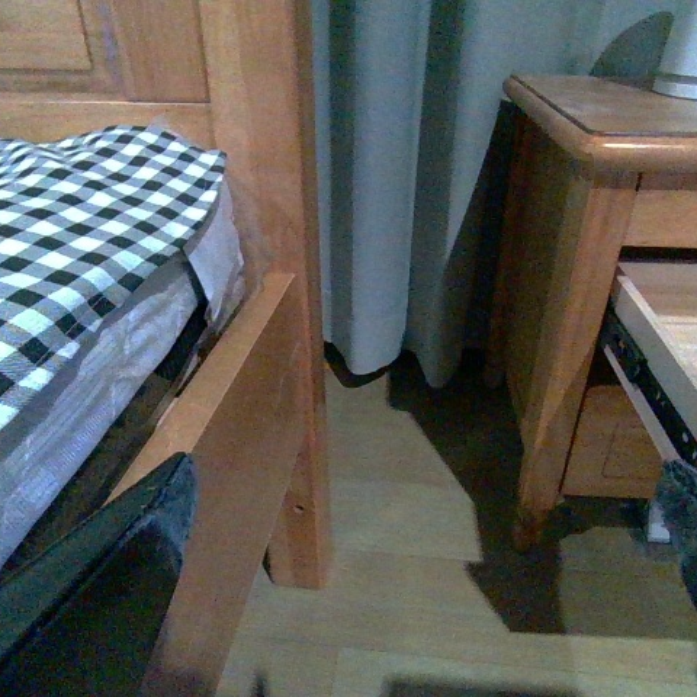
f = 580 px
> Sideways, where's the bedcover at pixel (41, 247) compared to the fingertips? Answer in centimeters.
left 14.9 cm
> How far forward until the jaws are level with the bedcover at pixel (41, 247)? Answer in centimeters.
15.7 cm
